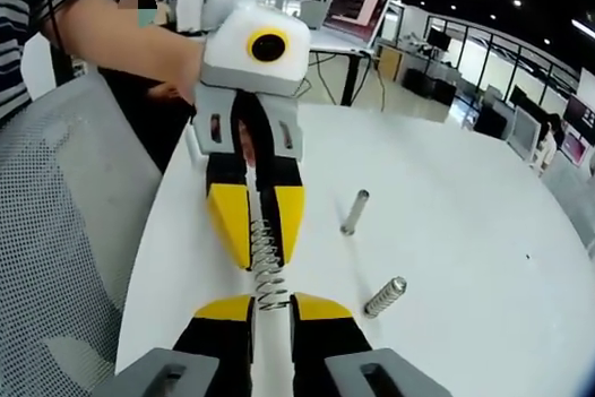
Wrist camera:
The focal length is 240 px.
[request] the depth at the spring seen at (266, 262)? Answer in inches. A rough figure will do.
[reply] The spring seen at (266, 262) is at a depth of 5 in.
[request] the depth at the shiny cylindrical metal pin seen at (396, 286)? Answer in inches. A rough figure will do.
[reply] The shiny cylindrical metal pin seen at (396, 286) is at a depth of 6 in.
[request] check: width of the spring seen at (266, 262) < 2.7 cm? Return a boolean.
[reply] true
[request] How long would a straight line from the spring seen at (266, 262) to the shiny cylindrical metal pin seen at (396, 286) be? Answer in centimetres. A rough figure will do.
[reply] The actual distance between the spring seen at (266, 262) and the shiny cylindrical metal pin seen at (396, 286) is close to 11 cm.
